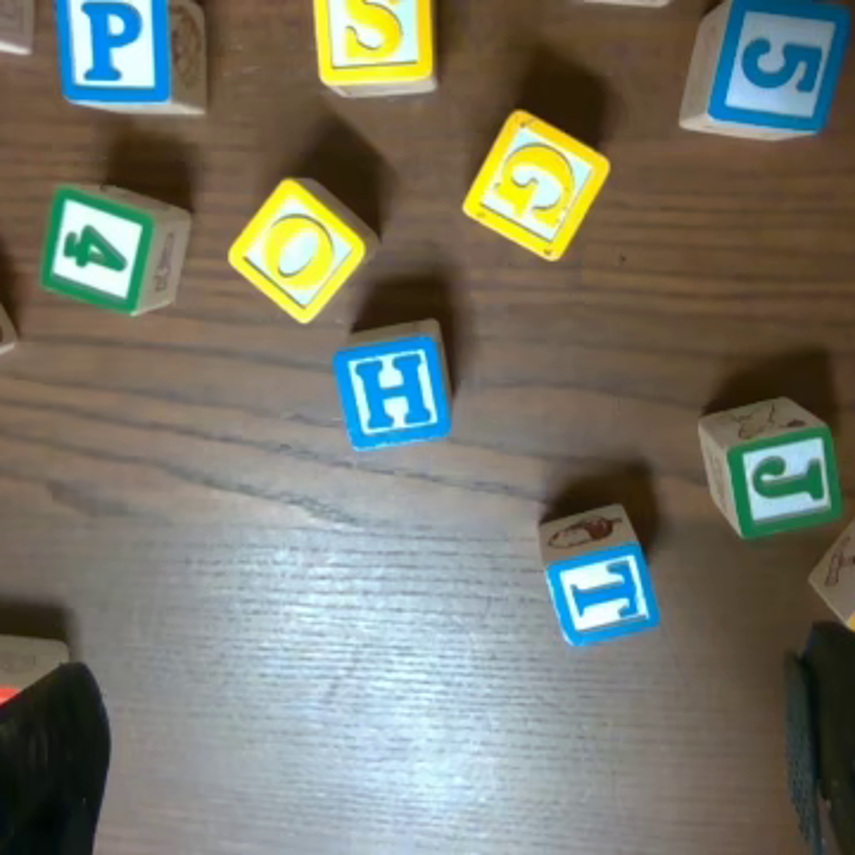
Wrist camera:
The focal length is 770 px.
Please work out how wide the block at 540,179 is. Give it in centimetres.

3.0cm

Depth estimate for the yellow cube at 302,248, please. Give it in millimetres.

215mm

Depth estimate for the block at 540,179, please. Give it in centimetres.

20.5cm

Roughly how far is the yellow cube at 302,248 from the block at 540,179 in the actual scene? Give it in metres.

0.067m

